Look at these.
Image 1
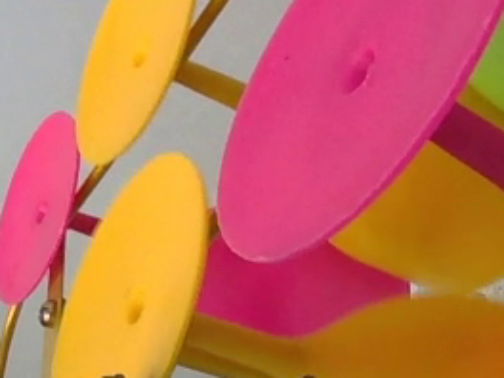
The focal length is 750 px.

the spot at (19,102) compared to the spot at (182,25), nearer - the spot at (182,25)
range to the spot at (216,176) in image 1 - 70 centimeters
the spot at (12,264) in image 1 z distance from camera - 28 centimeters
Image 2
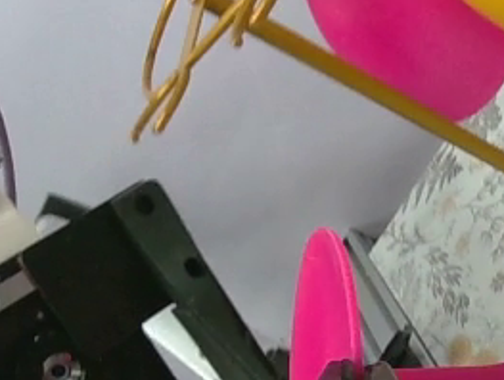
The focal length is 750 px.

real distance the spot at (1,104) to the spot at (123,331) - 49 centimeters
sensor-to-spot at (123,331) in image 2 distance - 30 centimeters
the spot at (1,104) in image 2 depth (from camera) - 74 centimeters
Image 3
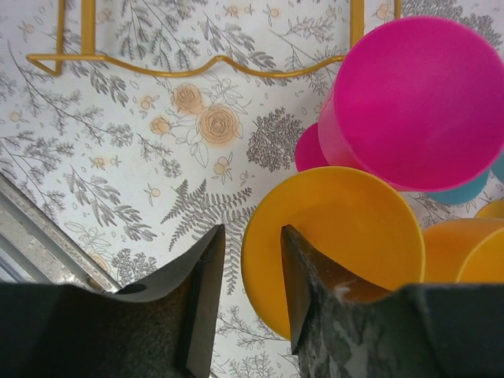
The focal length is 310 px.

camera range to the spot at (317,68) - 30 centimeters
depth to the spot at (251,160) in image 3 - 30 centimeters
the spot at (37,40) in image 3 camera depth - 31 centimeters
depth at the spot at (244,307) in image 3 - 30 centimeters
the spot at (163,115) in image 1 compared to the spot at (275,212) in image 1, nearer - the spot at (275,212) in image 1
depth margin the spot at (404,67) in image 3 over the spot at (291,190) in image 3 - 4 centimeters
